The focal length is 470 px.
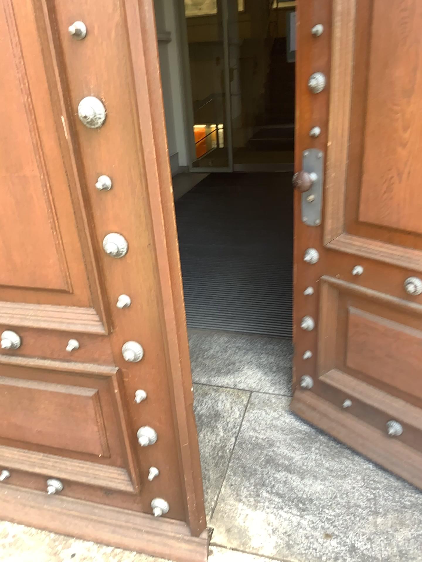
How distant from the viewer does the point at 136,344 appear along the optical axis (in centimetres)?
126

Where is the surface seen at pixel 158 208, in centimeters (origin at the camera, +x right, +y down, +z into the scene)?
(-11, -15, 103)

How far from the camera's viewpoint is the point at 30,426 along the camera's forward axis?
154 centimetres

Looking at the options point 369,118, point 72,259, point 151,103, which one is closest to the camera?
point 151,103

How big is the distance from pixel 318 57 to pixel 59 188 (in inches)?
36.1

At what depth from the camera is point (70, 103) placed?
1016mm

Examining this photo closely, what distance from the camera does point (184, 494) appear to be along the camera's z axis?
1.45m

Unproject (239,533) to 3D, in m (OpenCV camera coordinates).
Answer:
(0.10, 0.88, 1.59)

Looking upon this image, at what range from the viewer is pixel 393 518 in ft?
5.26

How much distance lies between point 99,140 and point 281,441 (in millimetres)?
1452

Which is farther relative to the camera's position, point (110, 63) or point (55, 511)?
point (55, 511)

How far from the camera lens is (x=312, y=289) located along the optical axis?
71.5 inches

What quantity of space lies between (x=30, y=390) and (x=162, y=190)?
85 centimetres

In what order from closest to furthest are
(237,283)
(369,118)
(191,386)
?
(369,118)
(191,386)
(237,283)

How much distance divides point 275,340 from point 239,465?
0.93 metres

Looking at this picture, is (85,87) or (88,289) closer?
(85,87)

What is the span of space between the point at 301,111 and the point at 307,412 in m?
1.22

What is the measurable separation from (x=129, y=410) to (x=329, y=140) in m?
1.06

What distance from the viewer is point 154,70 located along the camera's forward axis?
918mm

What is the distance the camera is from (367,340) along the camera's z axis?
1717mm

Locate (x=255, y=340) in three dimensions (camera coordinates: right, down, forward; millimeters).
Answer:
(255, 372, 2664)

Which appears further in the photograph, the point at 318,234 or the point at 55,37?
the point at 318,234

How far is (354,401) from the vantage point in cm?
186
